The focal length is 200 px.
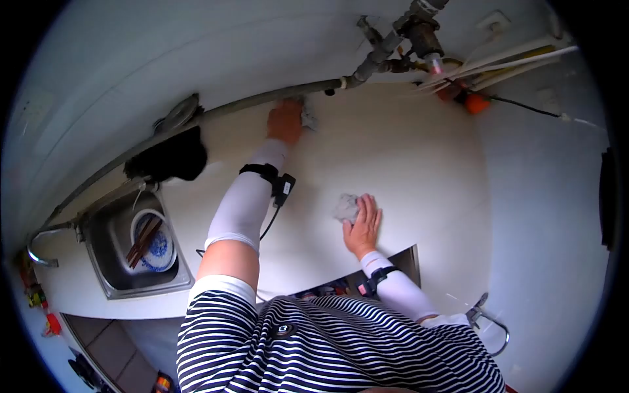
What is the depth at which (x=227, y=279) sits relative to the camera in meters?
0.215

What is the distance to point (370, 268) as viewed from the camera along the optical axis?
458 mm

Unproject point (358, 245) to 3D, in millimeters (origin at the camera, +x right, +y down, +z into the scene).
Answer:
(134, 123, 513)

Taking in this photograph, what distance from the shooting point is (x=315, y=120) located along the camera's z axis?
500 mm

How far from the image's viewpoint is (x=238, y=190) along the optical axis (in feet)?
1.066

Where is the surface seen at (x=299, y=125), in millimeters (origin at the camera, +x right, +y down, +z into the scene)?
(-21, -179, 474)

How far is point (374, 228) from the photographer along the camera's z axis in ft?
1.729

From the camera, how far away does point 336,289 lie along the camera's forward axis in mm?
715

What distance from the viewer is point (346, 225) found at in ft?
1.718

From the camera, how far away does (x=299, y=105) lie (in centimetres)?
46.9

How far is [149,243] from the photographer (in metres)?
0.578
